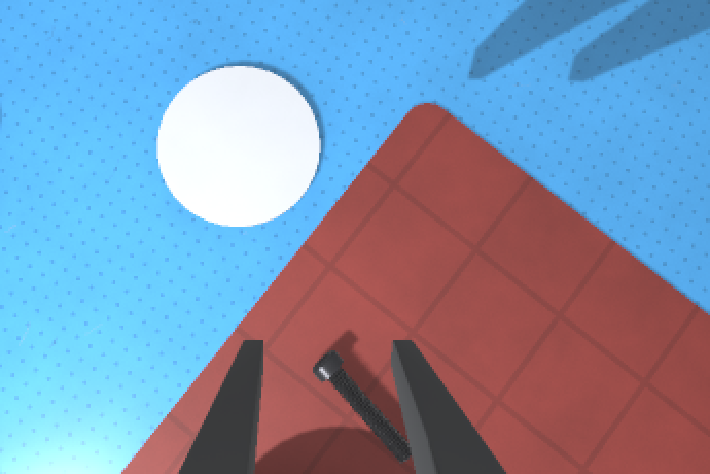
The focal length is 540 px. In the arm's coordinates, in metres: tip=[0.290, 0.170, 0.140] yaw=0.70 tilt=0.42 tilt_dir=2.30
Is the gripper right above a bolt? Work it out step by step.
Bolt: at (361, 404)
Going straight down, the gripper lands at: (316, 306)
Gap right in the image ≈ 0.021 m
Gap up in the image ≈ -0.046 m
Image right, in the arm's axes = (cos(yaw), sin(yaw)) = (cos(0.70), sin(0.70)) = (0.765, 0.644)
Image up, in the arm's axes = (-sin(yaw), cos(yaw)) = (-0.644, 0.765)
Move = gap right × image right + gap up × image up = 0.021 × (0.765, 0.644) + (-0.046) × (-0.644, 0.765) = (0.046, -0.022) m
Target = tip + move = (0.290, 0.170) + (0.046, -0.022) = (0.336, 0.148) m
Distance to move = √(0.046² + (-0.022)²) = 0.051 m
Lined up (within 0.02 m)? 0.051 ≥ 0.02, so no
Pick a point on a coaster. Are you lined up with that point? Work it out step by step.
Coaster: at (237, 147)
Going straight down, the gripper lands at: (316, 306)
Gap right in the image ≈ -0.044 m
Gap up in the image ≈ 0.083 m
Image right, in the arm's axes = (cos(yaw), sin(yaw)) = (cos(0.70), sin(0.70)) = (0.765, 0.644)
Image up, in the arm's axes = (-sin(yaw), cos(yaw)) = (-0.644, 0.765)
Move = gap right × image right + gap up × image up = -0.044 × (0.765, 0.644) + 0.083 × (-0.644, 0.765) = (-0.087, 0.035) m
Target = tip + move = (0.290, 0.170) + (-0.087, 0.035) = (0.203, 0.205) m
Distance to move = √((-0.087)² + 0.035²) = 0.094 m
Lined up (within 0.02 m)? 0.094 ≥ 0.02, so no
